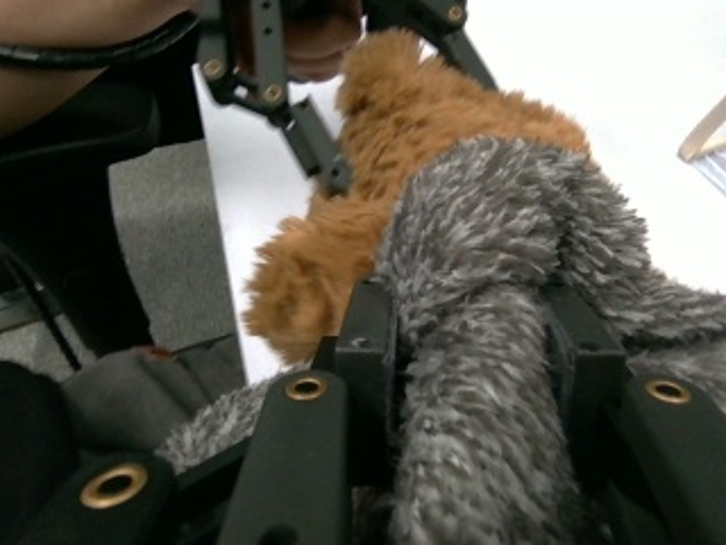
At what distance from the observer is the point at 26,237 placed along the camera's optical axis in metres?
0.41

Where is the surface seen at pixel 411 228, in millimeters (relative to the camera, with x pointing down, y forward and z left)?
(-8, 91, -9)

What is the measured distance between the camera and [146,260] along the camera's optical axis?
1314 millimetres

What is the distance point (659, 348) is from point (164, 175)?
1.61m

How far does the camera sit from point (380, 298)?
0.09 m

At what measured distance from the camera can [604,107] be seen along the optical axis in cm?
33.9

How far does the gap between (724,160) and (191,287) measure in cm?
114.5

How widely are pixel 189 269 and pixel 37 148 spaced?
0.96 meters

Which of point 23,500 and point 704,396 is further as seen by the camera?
point 23,500

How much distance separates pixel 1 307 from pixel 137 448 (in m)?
1.17

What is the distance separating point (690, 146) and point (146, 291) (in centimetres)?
120.6

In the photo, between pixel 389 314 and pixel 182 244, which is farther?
pixel 182 244

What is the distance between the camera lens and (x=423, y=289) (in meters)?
0.08

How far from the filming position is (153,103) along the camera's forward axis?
1.264 feet

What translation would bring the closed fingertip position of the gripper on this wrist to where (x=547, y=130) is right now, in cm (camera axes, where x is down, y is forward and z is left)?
(-5.7, 5.7, -4.6)

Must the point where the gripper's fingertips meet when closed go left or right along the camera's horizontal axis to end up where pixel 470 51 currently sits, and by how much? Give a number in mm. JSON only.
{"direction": "right", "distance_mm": 22}

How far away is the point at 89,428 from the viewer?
342mm

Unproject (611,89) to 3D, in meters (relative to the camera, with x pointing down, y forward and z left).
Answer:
(-0.137, 0.351, -0.186)

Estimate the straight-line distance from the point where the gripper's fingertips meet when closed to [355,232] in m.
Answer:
0.04

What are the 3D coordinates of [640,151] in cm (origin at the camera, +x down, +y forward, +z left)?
(-7.9, 30.6, -18.2)

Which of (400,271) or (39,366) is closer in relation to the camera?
(400,271)

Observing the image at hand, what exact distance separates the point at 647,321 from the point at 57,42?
1.049ft

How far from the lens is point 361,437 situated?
73 millimetres

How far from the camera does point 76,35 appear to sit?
0.913 feet

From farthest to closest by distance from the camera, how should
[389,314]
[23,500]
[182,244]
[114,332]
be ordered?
1. [182,244]
2. [114,332]
3. [23,500]
4. [389,314]

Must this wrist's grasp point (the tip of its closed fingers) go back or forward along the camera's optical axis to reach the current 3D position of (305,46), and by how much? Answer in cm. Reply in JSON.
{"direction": "forward", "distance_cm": 10.3}

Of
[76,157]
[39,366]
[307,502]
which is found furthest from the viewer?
[39,366]
